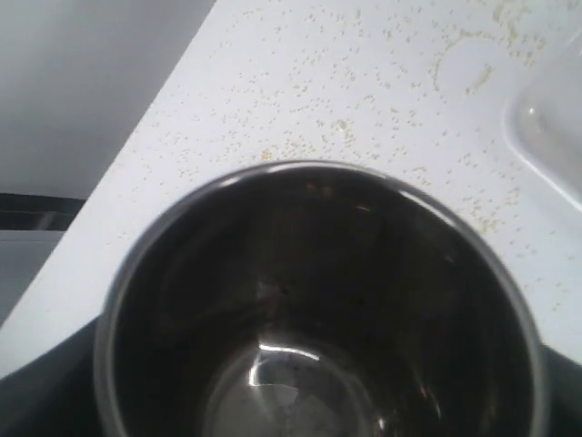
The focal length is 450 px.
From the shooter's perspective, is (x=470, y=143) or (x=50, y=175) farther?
(x=50, y=175)

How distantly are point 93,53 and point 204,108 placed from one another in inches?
21.67

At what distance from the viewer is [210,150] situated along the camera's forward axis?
1.398 feet

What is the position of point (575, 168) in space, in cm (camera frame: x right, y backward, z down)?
(15.9, -25.3, -1.6)

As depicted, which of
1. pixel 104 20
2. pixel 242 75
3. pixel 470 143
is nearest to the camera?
pixel 470 143

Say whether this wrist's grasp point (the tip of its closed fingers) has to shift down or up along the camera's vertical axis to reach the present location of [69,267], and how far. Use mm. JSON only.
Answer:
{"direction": "down", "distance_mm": 51}

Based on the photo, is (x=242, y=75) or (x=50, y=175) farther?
(x=50, y=175)

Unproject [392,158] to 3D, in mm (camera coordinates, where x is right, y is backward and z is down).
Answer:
(73, -319, -28)

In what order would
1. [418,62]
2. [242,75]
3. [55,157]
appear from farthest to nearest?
[55,157] → [242,75] → [418,62]

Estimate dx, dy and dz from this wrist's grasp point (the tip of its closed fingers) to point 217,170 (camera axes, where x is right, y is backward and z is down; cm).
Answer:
(-6.9, -30.0, -5.8)

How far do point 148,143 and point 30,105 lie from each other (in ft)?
1.798

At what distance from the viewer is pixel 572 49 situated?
25.9 cm

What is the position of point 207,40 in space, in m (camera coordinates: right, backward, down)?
(-0.080, -0.439, -0.154)

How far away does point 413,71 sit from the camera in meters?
0.315

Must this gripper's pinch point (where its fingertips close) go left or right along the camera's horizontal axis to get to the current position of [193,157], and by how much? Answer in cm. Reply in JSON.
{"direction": "left", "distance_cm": 9.6}

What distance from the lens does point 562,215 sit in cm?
25.8

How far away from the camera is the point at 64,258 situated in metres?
0.554

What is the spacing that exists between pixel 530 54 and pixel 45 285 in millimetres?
577

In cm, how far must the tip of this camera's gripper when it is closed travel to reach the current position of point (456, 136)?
21.8

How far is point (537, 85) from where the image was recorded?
0.879ft

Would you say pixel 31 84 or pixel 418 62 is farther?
pixel 31 84

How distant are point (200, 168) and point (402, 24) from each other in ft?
0.727

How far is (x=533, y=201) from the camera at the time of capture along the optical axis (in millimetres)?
267

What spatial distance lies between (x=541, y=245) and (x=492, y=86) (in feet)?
0.335

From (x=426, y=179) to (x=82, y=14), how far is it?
743mm

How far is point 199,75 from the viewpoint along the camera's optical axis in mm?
442

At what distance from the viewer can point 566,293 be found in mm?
254
